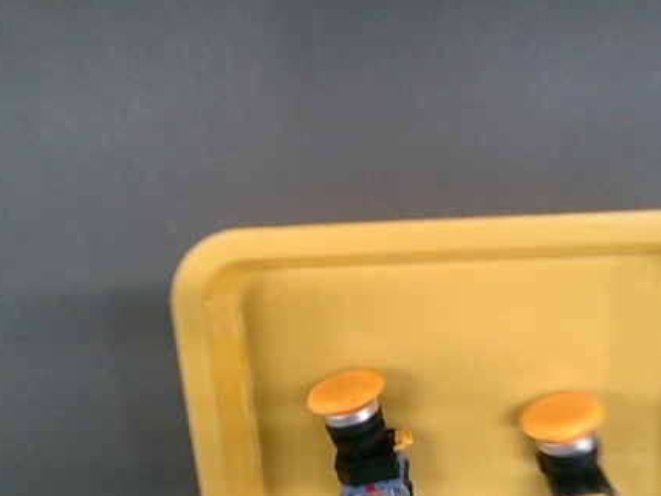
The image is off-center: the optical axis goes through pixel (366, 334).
(1) quick one: x, y, z of the yellow button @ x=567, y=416 from the camera in cm? axes x right, y down, z forward.
Solution: (9.7, 4.0, 29.0)
